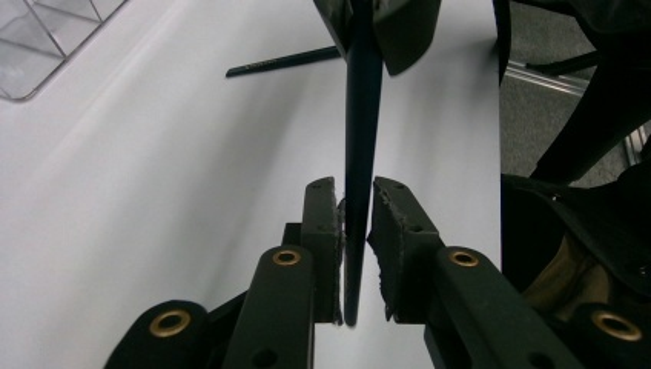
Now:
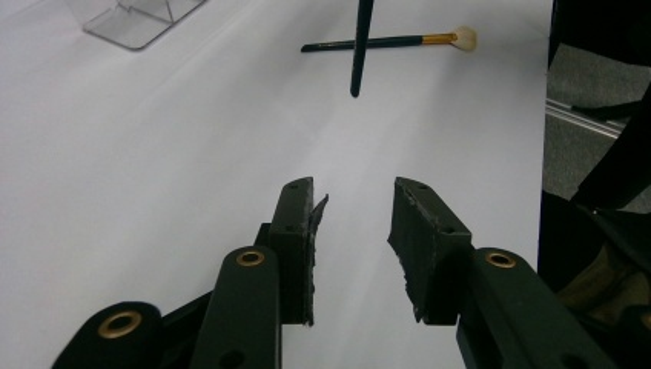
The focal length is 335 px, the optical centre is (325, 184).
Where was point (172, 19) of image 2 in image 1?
[63, 53]
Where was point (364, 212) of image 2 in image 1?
hidden
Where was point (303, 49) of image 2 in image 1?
[228, 74]
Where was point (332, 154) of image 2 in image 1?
[271, 206]
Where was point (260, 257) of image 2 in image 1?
on the gripper
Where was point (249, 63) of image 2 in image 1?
[166, 101]
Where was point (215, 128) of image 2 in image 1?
[131, 193]
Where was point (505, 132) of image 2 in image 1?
[460, 149]
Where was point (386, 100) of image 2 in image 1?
[328, 128]
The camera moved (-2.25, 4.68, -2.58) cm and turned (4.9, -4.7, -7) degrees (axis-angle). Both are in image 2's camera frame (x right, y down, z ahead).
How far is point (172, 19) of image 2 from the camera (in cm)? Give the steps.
Same point in image 1: (63, 53)
Lens distortion: small
With the camera's turn undone = (63, 53) rotated by (-4.9, 4.7, 7) degrees = (126, 65)
Parallax in x = 126 - 172 = -46 px
Pixels from centre = 126 - 325 = -199 px
Depth = (focal length · move right - pixels from centre · move ahead) / parallax = (335 · (-2.25) - (-199) · (-2.58)) / (-46) = (-753.75 - 513.42) / (-46) = -1267.17 / (-46) = 27.5 cm
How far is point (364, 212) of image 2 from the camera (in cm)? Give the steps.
Same point in image 1: hidden, so can't triangulate
Estimated depth ≈ 20.2 cm
